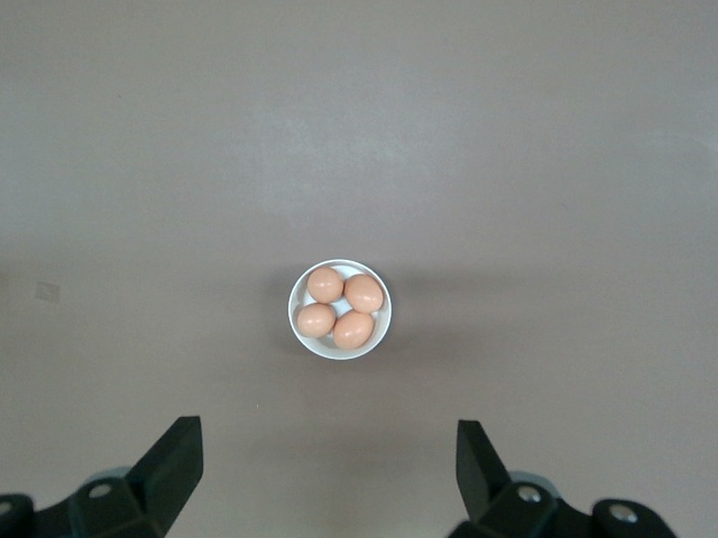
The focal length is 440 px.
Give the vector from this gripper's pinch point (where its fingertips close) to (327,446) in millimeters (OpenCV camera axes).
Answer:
(-36, 176, 417)

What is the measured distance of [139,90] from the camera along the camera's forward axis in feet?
1.68

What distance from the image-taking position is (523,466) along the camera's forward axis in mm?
585

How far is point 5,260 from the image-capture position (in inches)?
21.34

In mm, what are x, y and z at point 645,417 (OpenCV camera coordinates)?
(378, 196, 573)

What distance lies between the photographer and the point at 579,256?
1.773ft

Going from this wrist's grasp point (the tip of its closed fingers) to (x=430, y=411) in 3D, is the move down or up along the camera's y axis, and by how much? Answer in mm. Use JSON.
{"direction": "down", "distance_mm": 127}

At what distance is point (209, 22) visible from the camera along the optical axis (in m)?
0.50

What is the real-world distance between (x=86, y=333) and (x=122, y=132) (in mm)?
259

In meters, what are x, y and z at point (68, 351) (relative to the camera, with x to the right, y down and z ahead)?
(-0.381, 0.105, 0.560)

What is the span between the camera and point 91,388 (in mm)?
567

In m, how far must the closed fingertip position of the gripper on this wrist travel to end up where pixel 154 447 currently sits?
0.06

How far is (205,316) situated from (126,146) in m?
0.23

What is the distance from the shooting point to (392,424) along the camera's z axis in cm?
57.6

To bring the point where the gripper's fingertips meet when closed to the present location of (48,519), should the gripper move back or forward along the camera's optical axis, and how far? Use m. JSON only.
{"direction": "back", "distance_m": 0.061}

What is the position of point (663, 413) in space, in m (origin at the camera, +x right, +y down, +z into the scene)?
(0.402, 0.190, 0.572)

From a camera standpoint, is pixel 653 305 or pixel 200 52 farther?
pixel 653 305

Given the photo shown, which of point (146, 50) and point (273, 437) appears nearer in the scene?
point (146, 50)

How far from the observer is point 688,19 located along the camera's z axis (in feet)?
1.64

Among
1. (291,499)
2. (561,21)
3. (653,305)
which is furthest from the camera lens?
(291,499)

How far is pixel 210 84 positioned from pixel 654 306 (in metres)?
0.62

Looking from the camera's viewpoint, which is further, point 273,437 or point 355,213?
point 273,437

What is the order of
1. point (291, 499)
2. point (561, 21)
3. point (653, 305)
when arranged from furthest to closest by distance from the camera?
point (291, 499), point (653, 305), point (561, 21)

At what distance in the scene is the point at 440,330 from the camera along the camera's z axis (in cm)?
55.5

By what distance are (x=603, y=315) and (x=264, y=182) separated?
45.9cm

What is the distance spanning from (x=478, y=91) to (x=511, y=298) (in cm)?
25.6

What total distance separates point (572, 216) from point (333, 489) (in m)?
0.48
